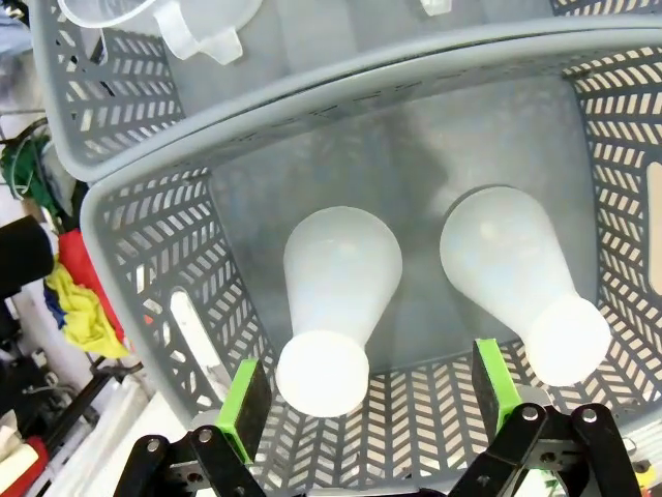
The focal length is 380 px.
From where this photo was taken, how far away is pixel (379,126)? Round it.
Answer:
about 10 in
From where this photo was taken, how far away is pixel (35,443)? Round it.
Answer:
about 30 in
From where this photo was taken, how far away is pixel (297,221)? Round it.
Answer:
about 11 in
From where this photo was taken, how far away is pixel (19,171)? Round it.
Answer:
about 41 in
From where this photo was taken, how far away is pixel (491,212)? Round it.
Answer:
about 9 in
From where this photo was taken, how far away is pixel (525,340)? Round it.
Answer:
about 6 in
